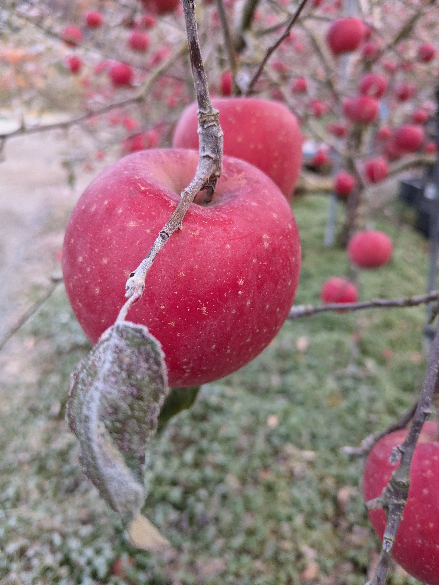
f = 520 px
Q: Distance, the small red apple on tree at column 252, row 136 to the red apple at column 192, row 268? Use centimeters.
A: 13 centimetres.
Q: Report the longest visible dimension of the small red apple on tree at column 252, row 136. Use centimeters.
A: 7 centimetres.
Q: How broad is the red apple at column 192, row 268? Use centimeters.
A: 9 centimetres.
Q: Figure out whether the red apple at column 192, row 268 or the frost-covered leaf at column 120, row 419 is nearer the camera.
A: The frost-covered leaf.
